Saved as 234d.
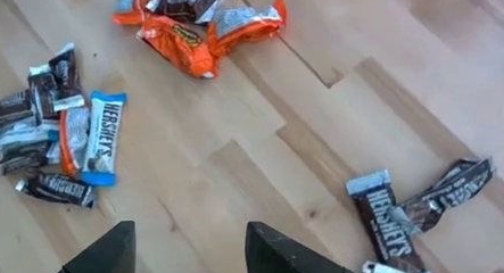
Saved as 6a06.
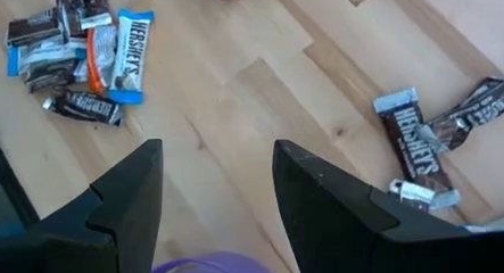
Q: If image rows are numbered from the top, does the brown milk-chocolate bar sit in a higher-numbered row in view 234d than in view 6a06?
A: yes
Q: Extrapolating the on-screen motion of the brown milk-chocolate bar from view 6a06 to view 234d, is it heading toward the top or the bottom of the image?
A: the bottom
